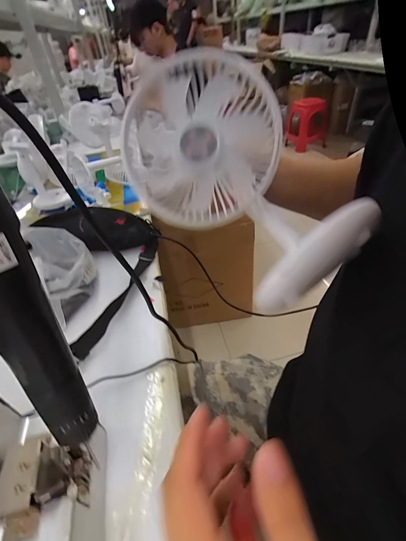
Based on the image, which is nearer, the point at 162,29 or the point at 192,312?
the point at 192,312

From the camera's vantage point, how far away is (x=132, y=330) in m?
0.458

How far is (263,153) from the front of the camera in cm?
24.7

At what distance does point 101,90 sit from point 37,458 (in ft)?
7.942

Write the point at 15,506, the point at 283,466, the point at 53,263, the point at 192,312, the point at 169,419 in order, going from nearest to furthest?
1. the point at 283,466
2. the point at 15,506
3. the point at 169,419
4. the point at 53,263
5. the point at 192,312

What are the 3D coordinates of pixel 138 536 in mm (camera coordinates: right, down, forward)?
(-58, 237, 249)

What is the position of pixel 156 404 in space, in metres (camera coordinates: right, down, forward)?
(-0.057, 0.164, 0.343)

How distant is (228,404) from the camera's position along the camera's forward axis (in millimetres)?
509

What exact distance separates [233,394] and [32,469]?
1.160 ft

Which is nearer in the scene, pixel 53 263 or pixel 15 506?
pixel 15 506

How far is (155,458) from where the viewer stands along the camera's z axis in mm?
298

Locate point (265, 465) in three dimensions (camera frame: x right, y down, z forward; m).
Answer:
(0.031, 0.096, 0.139)

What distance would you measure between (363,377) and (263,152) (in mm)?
265

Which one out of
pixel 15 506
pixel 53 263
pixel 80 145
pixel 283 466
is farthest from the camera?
pixel 80 145

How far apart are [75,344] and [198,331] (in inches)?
40.04

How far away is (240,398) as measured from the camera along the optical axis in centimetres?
50.0

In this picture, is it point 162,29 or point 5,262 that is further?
point 162,29

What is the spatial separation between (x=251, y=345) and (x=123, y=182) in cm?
98.9

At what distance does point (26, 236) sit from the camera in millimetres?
473

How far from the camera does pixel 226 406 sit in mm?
510

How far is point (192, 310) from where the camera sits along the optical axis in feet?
4.302

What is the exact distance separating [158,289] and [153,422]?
0.224m

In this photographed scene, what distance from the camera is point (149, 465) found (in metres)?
0.293
